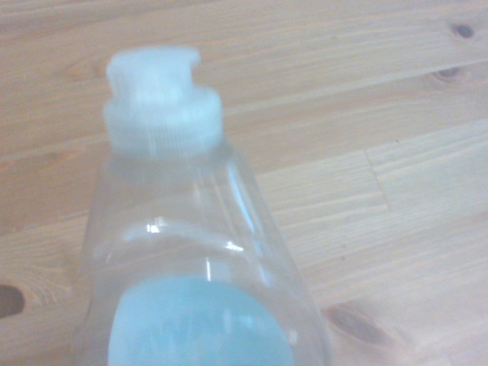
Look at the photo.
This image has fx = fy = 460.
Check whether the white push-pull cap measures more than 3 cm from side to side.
yes
